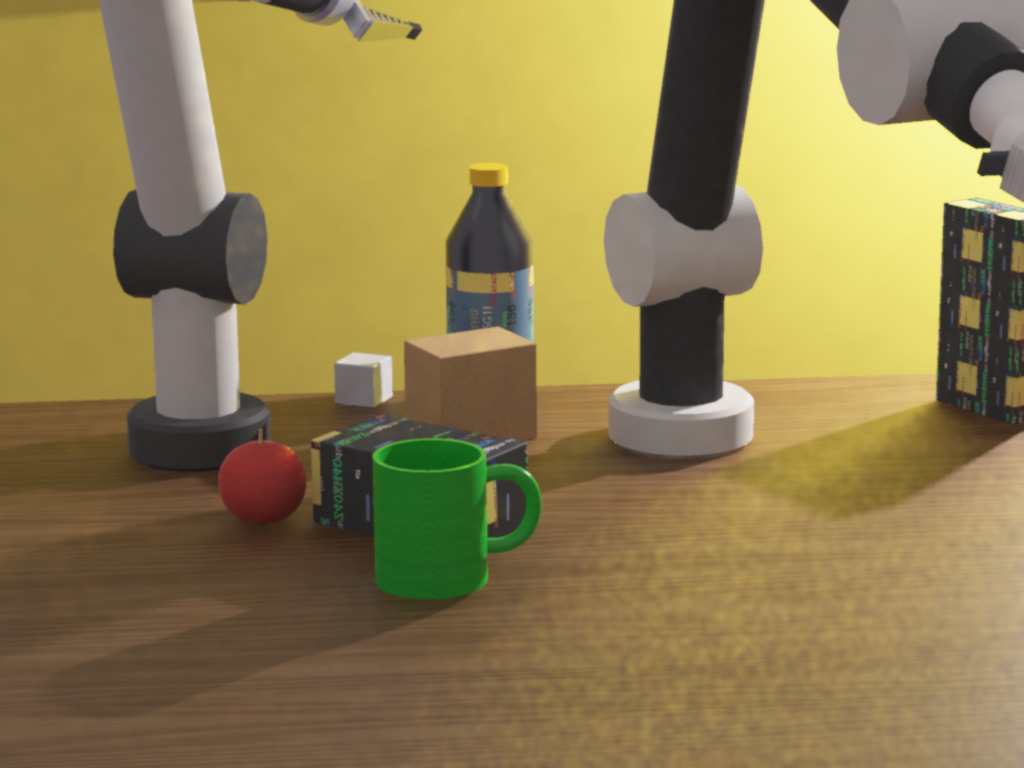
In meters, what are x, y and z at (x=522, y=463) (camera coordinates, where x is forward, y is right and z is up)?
(1.745, 0.007, -0.054)

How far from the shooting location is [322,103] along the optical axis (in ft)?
7.803

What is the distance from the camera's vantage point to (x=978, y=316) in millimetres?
1996

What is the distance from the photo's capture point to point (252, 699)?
1.470 metres

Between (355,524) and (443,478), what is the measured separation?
0.162m

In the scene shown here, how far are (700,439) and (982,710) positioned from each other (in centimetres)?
49.1

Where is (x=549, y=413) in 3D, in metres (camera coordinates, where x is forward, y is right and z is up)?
(2.024, 0.030, -0.023)

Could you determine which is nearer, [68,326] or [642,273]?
[642,273]

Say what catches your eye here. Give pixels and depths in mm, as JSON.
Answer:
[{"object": "block", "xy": [363, 380], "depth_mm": 2038}, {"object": "box", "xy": [982, 309], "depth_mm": 1991}]

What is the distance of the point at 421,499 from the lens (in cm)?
160.7

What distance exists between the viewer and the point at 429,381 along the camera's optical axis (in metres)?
1.920

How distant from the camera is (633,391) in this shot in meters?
1.956

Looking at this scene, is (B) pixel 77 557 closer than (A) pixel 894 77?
No

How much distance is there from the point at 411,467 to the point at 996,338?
547 millimetres

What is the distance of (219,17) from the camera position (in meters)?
2.349

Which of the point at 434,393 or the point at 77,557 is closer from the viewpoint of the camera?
the point at 77,557

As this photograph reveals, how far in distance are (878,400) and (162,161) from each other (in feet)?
2.015

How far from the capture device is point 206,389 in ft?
6.196
